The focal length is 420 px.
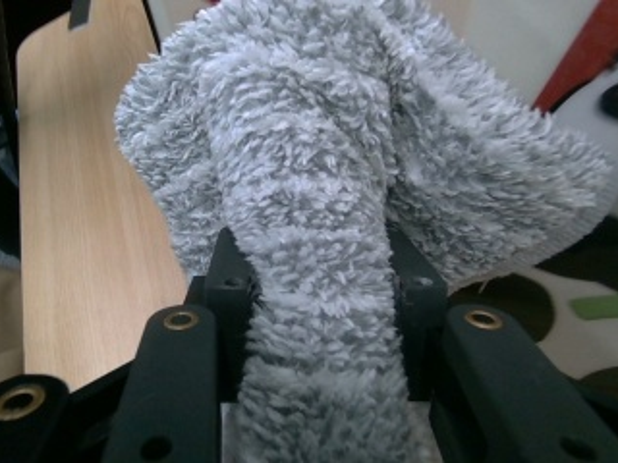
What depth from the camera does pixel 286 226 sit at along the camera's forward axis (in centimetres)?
8.1

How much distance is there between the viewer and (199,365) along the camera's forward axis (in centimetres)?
6.1

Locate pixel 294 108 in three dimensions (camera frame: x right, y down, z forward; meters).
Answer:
(-0.003, -0.025, 0.084)

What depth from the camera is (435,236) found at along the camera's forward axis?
101mm

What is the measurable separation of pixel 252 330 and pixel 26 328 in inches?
9.44

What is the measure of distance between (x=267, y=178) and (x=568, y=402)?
0.06m

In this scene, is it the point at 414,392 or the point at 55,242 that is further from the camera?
the point at 55,242

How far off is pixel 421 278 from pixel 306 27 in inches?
2.15

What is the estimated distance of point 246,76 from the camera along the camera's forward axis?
3.32 inches

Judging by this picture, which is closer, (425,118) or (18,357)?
(425,118)

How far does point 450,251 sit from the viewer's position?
10.2cm

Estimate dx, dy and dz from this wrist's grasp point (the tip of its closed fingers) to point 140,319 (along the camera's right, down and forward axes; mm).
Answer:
(-95, 41, 117)

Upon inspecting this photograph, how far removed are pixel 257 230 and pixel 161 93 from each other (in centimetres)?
4.1

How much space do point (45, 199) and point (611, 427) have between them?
33.5 cm

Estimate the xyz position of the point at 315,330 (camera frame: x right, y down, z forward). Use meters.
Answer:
(0.001, 0.018, 0.076)

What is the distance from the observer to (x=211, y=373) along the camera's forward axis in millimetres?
59

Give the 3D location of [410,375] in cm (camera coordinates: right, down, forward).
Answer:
(1.9, 2.8, 8.2)

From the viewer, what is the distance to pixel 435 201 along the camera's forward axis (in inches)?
3.77

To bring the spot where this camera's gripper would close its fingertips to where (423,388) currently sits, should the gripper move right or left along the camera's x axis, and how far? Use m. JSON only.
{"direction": "right", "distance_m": 0.023}

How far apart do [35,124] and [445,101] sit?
364mm

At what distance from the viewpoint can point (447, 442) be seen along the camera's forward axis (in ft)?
0.24

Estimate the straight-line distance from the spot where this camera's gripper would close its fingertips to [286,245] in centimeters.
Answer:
3.3

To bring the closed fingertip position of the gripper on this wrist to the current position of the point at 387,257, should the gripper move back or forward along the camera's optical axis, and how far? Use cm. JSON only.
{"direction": "back", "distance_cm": 2.7}

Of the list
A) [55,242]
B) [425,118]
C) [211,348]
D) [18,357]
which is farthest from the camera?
[55,242]

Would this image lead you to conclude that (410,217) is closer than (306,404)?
No

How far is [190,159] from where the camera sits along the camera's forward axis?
97 millimetres

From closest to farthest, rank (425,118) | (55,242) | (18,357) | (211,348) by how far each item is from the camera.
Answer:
1. (211,348)
2. (425,118)
3. (18,357)
4. (55,242)
